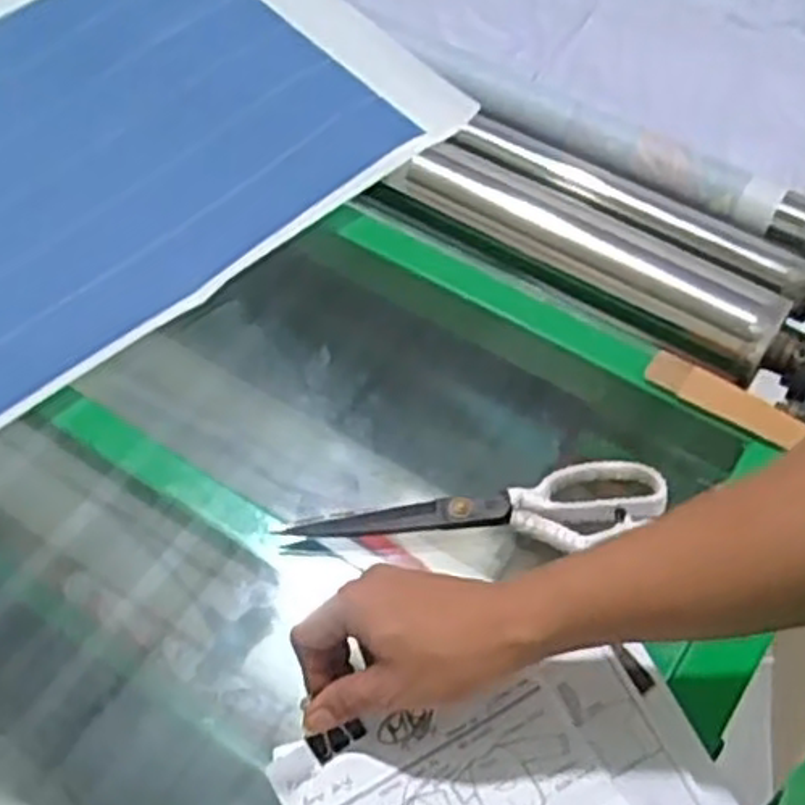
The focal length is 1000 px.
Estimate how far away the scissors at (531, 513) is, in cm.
63.3
